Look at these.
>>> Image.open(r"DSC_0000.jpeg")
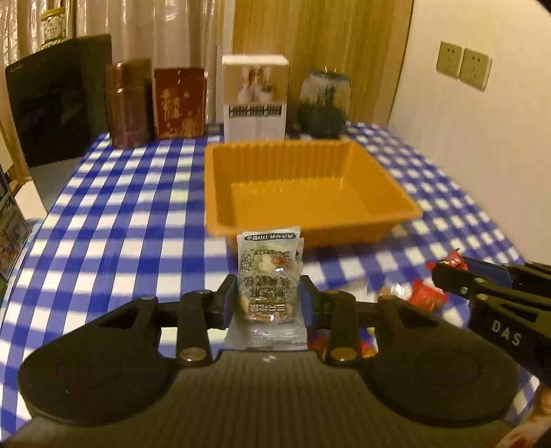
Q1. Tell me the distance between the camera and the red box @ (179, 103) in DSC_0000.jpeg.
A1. That's 48.4 cm.

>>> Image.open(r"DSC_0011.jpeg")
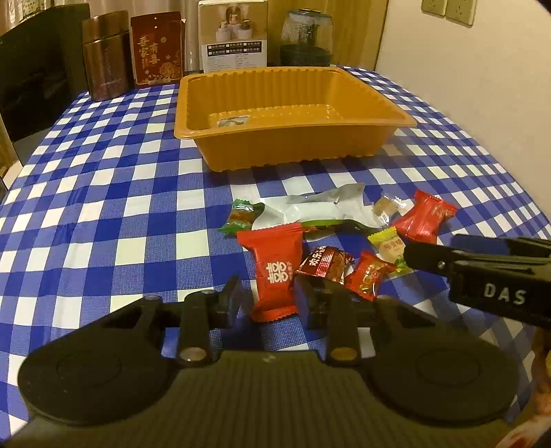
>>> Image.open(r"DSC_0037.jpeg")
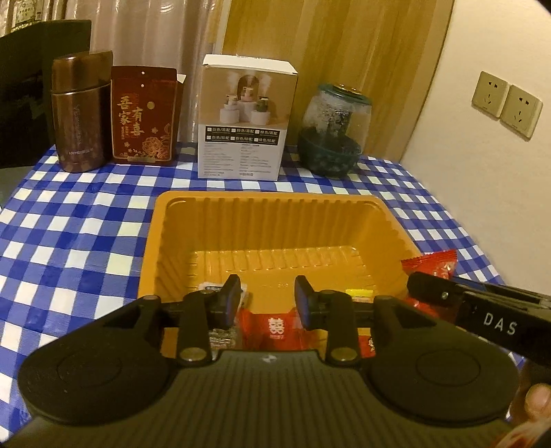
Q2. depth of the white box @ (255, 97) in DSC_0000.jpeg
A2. Its depth is about 48.2 cm.

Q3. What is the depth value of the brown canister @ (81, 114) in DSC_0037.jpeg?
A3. Looks like 29.4 cm.

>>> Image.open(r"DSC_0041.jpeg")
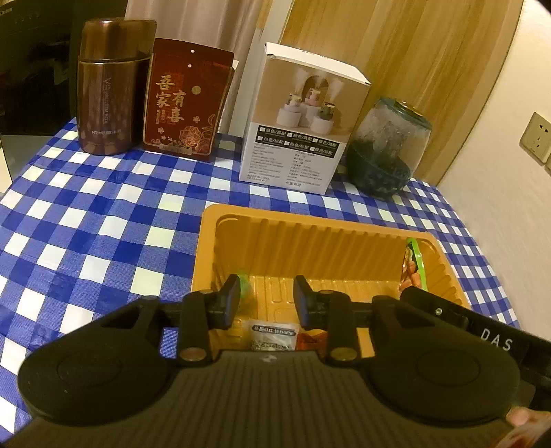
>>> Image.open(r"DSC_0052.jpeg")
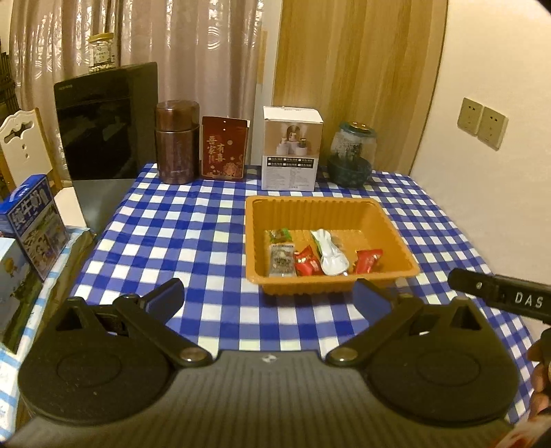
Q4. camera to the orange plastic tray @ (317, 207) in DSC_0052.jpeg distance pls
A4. Approximately 50.6 cm.

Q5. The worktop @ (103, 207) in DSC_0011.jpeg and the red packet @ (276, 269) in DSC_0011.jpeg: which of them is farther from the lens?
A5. The worktop, by depth.

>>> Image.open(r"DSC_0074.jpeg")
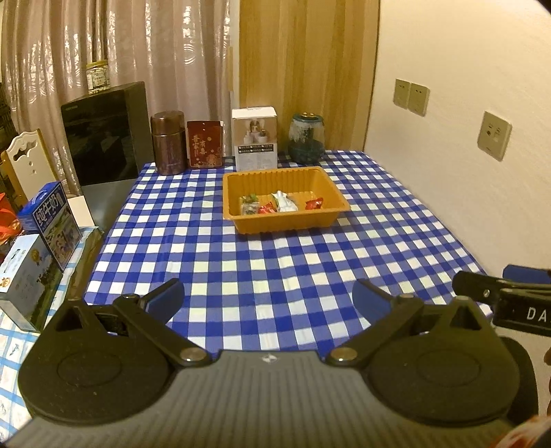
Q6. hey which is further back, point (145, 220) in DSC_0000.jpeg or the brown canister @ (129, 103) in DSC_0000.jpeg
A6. My answer is the brown canister @ (129, 103) in DSC_0000.jpeg.

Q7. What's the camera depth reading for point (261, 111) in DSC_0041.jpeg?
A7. Looks like 29.5 cm.

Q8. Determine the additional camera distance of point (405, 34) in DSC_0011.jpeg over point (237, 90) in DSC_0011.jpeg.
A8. Estimated 13.4 cm.

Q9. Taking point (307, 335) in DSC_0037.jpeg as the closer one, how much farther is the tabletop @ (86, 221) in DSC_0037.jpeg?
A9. 6.7 cm farther.

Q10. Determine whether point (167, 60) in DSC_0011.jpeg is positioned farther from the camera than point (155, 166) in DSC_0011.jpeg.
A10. yes

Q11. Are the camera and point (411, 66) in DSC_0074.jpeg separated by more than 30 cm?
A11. yes

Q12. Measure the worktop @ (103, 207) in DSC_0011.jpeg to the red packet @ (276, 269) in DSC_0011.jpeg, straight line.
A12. The distance is about 19.2 cm.

